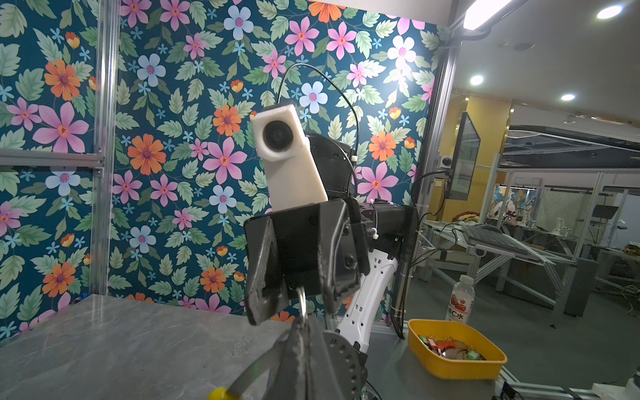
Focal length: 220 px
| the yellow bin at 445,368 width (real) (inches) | 10 |
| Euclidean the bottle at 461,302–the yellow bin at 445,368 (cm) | 28 |
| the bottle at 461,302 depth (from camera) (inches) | 31 |
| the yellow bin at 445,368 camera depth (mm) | 585 |
